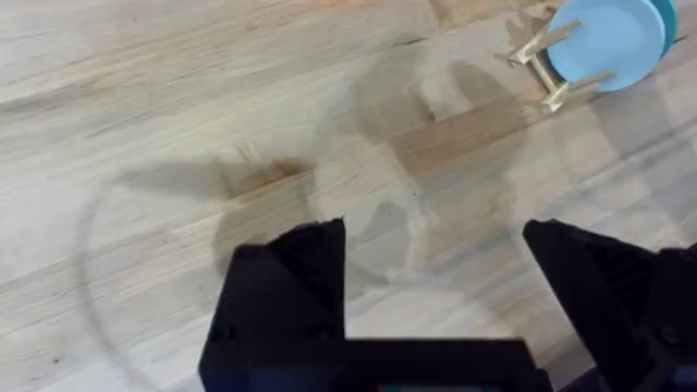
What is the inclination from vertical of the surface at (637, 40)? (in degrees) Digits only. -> 9
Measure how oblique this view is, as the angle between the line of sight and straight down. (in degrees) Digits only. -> 18
